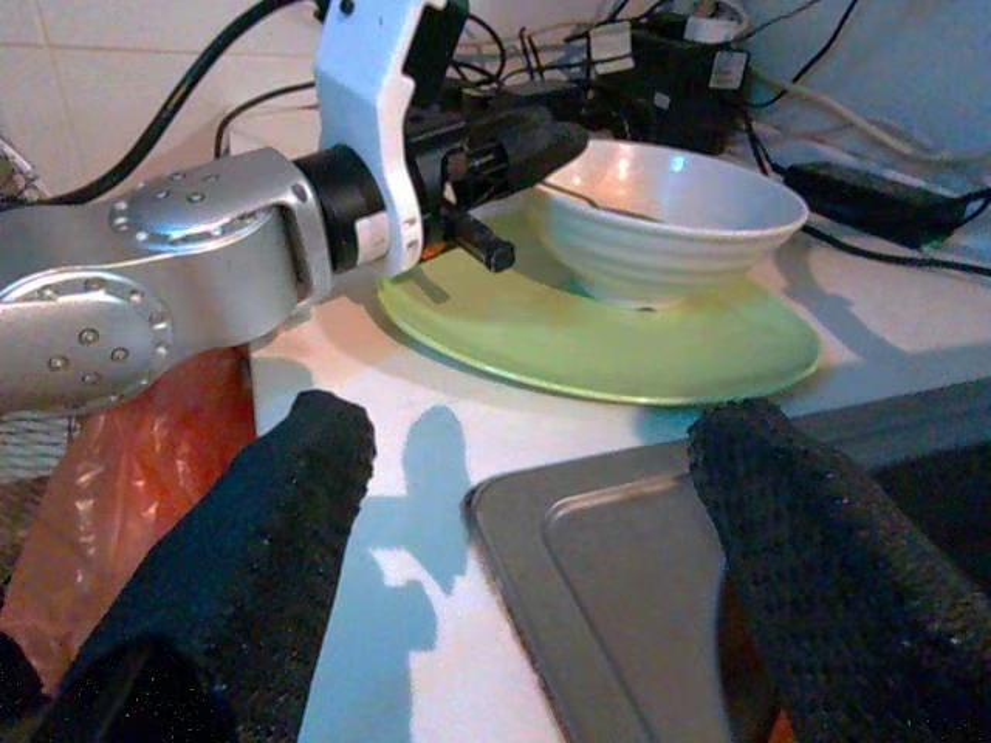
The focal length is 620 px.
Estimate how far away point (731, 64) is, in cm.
62.3
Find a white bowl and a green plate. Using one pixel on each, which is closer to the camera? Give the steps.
White bowl: at (723, 215), depth: about 35.7 cm
Green plate: at (521, 324), depth: about 32.1 cm
Compare the depths: 32.1 < 35.7
Answer: green plate
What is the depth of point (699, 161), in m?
0.375
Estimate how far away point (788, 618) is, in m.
0.076
